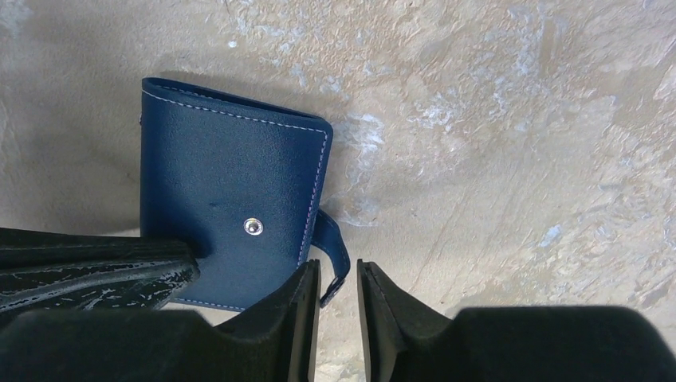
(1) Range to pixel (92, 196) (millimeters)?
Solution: 161 millimeters
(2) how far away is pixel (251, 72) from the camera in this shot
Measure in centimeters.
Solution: 14.2 centimeters
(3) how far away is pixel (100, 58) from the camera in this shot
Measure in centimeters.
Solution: 13.5 centimeters
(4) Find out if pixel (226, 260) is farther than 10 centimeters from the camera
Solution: yes
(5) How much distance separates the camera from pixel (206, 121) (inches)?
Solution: 5.1 inches
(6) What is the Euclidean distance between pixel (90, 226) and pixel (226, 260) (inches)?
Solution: 2.9 inches
